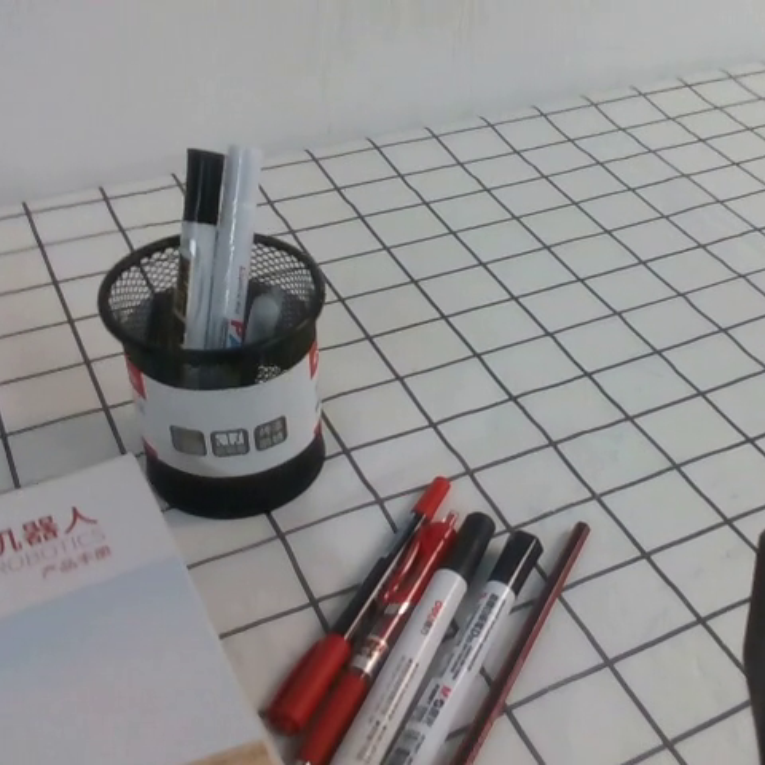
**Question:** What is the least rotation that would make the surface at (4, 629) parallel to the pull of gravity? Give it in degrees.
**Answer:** 88

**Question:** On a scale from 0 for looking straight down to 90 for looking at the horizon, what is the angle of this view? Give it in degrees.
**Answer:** 49

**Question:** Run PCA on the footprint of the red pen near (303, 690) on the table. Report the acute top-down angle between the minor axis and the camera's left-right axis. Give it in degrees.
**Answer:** 29

